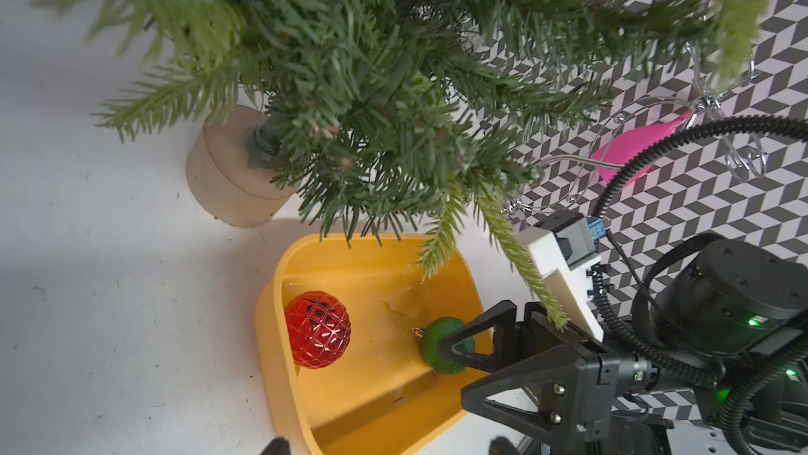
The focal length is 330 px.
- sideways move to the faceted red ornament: 3.9 cm to the left
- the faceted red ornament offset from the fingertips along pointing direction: 15.2 cm
